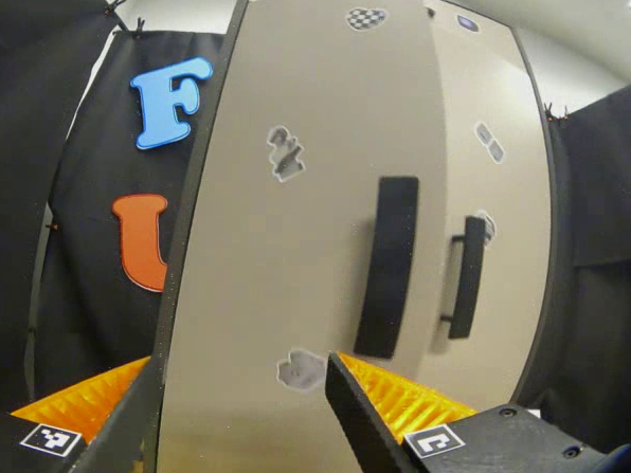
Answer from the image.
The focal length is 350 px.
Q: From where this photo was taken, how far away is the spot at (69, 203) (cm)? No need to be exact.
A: 80 centimetres.
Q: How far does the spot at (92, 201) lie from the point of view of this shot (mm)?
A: 832 millimetres.
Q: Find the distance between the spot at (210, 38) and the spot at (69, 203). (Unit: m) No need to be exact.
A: 0.85 metres.
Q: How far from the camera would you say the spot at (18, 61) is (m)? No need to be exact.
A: 0.49 metres.
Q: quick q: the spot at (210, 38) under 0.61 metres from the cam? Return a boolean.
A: False
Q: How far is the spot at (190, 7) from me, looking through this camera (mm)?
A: 1813 millimetres.
